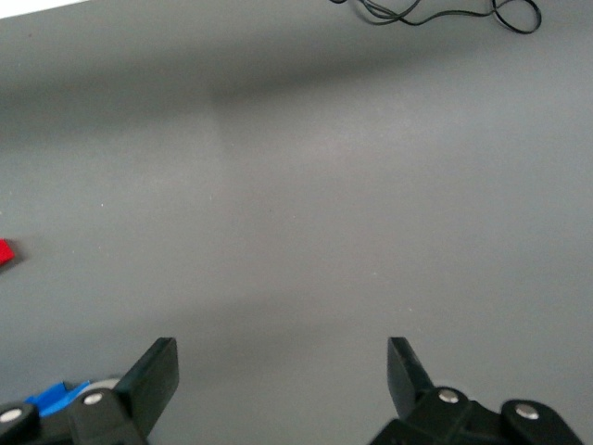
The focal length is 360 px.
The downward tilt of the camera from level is 85°.
